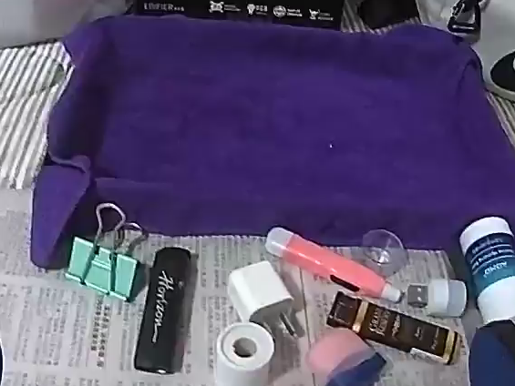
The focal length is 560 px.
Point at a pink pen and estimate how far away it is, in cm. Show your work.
Location: (283, 245)
Endpoints: (266, 236), (400, 298)
Apparent size = sqrt((400 - 266)^2 + (298 - 236)^2) = 148 px
Actual size ≈ 9.0 cm
Depth = focal length * actual size / apparent size = 560 * 9.0 / 148 = 34.1 cm
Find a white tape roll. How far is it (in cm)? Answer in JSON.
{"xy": [243, 348], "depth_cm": 27.5}
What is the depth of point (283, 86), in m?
0.472
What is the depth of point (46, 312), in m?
0.302
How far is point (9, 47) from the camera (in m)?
0.501
